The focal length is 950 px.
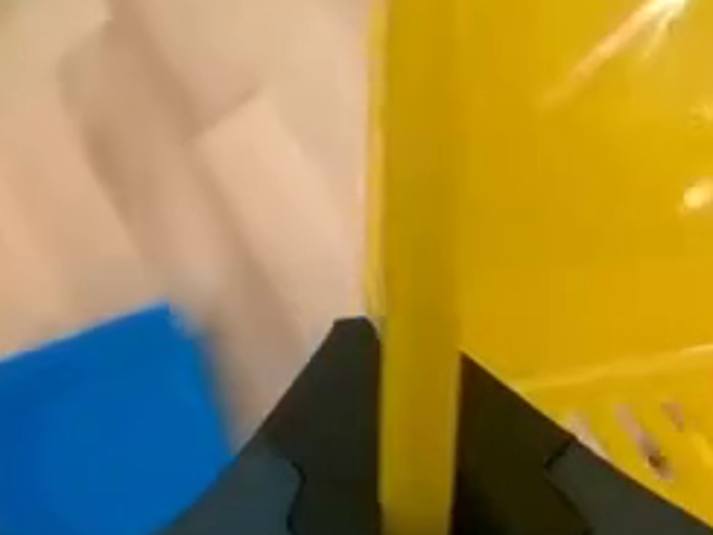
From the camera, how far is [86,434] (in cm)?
45.9

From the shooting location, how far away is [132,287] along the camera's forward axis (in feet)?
1.510

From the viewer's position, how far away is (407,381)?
0.237ft

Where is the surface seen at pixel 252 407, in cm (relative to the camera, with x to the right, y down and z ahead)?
(-4.9, 6.5, 44.5)

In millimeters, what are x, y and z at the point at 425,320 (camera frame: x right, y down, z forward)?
(5, 4, 72)

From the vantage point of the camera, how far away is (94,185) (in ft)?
1.533

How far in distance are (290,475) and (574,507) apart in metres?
0.020

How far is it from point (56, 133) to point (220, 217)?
10.0cm

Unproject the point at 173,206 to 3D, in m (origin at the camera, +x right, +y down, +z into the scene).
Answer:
(-0.090, -0.030, 0.458)

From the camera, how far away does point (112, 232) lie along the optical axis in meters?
0.464

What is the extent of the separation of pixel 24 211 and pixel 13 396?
9.3 centimetres

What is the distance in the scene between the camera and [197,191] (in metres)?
0.456

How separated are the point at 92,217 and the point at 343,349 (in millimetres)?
393

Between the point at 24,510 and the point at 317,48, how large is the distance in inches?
10.44

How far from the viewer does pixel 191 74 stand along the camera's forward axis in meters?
0.459

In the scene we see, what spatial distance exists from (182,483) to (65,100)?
0.199 meters

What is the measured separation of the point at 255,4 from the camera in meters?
0.454

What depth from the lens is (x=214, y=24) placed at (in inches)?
18.02
